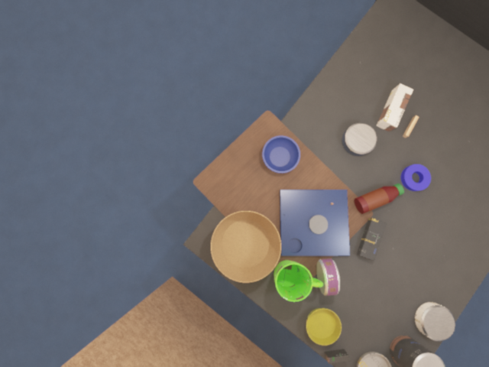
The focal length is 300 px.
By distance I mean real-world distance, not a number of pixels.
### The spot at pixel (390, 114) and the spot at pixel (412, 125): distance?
8.1 cm.

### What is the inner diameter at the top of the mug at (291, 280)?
7.9 cm.

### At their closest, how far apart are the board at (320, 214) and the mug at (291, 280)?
1.2 cm.

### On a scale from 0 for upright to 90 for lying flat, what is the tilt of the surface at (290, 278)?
90°.

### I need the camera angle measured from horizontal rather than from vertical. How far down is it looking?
83°.

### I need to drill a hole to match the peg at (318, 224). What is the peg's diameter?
4.8 cm.

